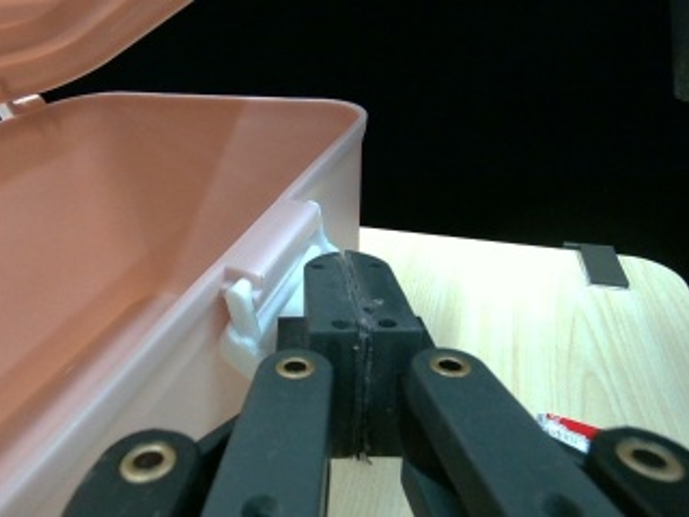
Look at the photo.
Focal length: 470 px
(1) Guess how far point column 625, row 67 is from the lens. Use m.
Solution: Around 0.649 m.
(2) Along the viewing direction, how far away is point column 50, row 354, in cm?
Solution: 23.4 cm, roughly.
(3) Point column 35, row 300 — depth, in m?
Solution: That's 0.220 m.
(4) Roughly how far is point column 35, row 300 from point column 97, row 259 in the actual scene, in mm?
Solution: They're about 42 mm apart.
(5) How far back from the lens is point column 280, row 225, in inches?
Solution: Roughly 3.6 in.
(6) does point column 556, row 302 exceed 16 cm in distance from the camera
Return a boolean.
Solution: True
